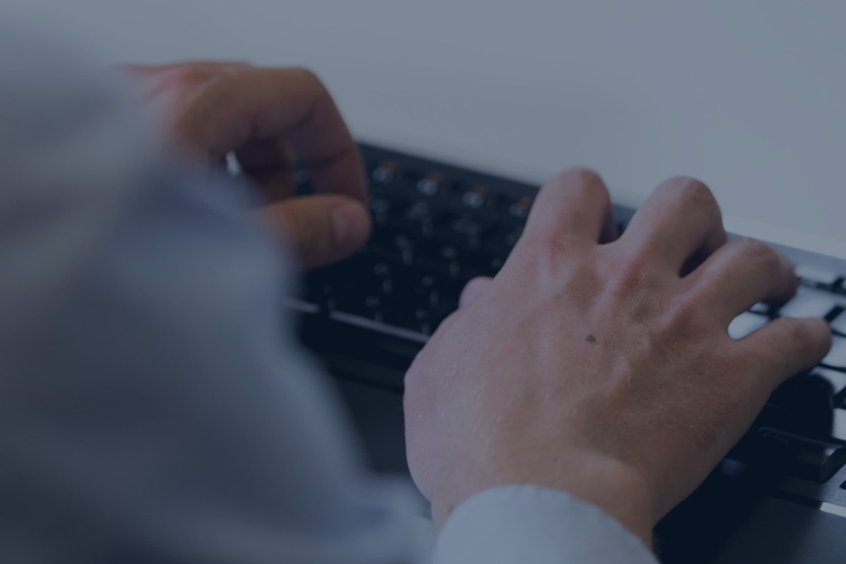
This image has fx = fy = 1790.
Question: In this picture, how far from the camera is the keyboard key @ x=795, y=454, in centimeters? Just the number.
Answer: 49.1

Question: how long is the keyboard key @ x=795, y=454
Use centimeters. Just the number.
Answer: 2.8

